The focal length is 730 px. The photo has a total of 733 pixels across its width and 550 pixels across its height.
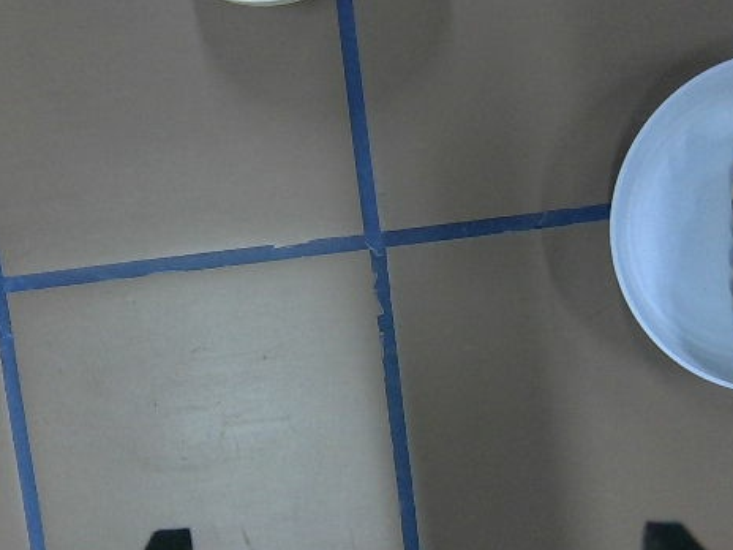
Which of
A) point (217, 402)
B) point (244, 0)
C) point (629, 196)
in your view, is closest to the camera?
point (244, 0)

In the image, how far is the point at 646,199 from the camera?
0.45m

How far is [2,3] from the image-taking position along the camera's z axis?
0.44 metres

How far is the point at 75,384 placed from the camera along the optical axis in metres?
0.46

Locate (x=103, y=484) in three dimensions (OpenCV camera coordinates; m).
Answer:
(-0.169, 0.135, 0.468)

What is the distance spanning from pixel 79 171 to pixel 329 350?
19.0 centimetres

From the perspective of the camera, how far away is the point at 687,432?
1.524 feet

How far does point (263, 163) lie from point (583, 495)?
291 millimetres

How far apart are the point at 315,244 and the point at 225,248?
5.6 centimetres

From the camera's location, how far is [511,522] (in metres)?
0.47

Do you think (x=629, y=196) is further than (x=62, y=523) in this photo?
No

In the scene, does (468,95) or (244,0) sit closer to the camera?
(244,0)

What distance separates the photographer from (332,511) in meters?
0.47

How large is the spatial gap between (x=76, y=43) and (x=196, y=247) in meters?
0.14

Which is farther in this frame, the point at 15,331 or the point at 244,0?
the point at 15,331

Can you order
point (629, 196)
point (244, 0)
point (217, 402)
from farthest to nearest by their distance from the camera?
point (217, 402) → point (629, 196) → point (244, 0)

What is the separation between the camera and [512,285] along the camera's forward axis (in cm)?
45.6

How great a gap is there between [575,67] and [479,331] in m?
0.17

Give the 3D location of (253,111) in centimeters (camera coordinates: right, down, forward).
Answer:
(-6.9, -10.0, 44.7)

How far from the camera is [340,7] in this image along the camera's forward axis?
17.37 inches

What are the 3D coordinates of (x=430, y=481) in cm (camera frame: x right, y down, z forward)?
(4.1, 13.1, 46.7)

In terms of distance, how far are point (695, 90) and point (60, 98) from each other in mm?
377

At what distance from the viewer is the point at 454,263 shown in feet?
1.49
